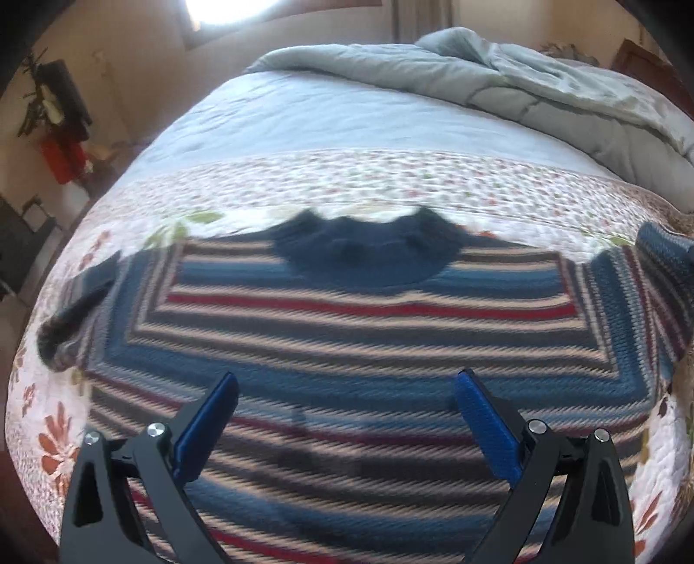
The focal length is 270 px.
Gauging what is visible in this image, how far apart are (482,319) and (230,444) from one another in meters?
0.219

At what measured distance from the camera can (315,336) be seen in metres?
0.206

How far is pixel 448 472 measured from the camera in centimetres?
13.9

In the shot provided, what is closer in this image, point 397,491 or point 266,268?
point 397,491

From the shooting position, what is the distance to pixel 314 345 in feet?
0.663

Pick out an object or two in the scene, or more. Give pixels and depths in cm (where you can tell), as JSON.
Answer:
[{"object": "pale blue sheet", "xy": [325, 113], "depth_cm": 52.7}, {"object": "small striped knit sweater", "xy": [356, 329], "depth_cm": 20.6}, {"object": "rumpled grey comforter", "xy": [541, 82]}, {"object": "floral quilt", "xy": [390, 178], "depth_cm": 33.5}]

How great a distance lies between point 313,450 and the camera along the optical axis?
0.158 metres

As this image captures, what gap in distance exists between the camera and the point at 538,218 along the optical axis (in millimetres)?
266

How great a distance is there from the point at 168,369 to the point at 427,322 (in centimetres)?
23.2

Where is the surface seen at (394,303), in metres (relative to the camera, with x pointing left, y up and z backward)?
(-0.038, -0.007, -0.214)

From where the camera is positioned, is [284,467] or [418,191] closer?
[284,467]

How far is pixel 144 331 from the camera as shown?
0.220 m

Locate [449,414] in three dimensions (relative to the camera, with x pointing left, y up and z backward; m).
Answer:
(-0.070, -0.082, -0.161)

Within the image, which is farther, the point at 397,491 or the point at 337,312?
the point at 337,312

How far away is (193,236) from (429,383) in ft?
1.060

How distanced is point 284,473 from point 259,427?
0.127 feet

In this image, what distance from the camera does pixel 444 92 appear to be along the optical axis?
0.494 m

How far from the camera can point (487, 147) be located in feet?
1.237
